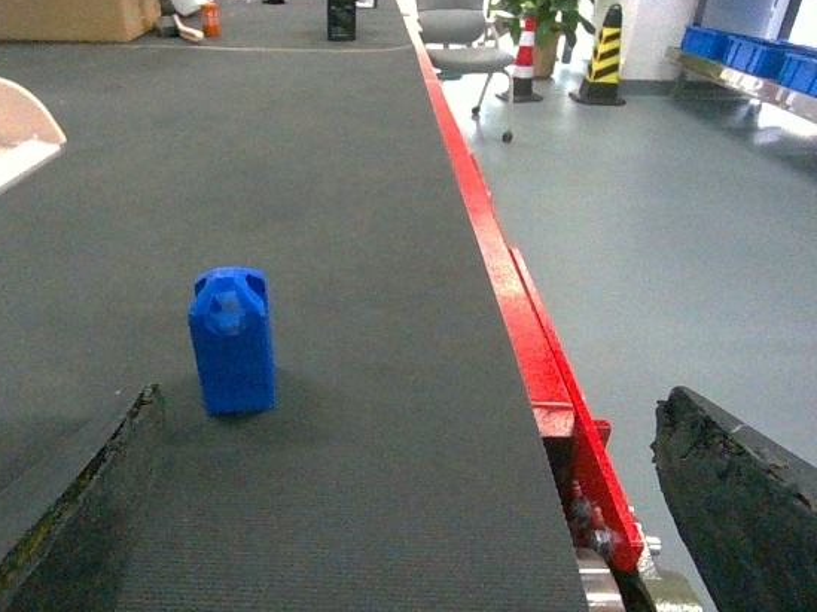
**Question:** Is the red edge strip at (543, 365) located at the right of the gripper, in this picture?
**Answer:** Yes.

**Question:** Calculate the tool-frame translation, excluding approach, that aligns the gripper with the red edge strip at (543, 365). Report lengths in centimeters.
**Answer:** To line the gripper up with the red edge strip at (543, 365) in its own frame, it should move 13.3 cm to the right and 22.2 cm down.

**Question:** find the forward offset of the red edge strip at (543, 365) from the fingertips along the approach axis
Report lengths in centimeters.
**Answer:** The remaining forward travel before the fingers are even with the red edge strip at (543, 365) is 28.0 cm.

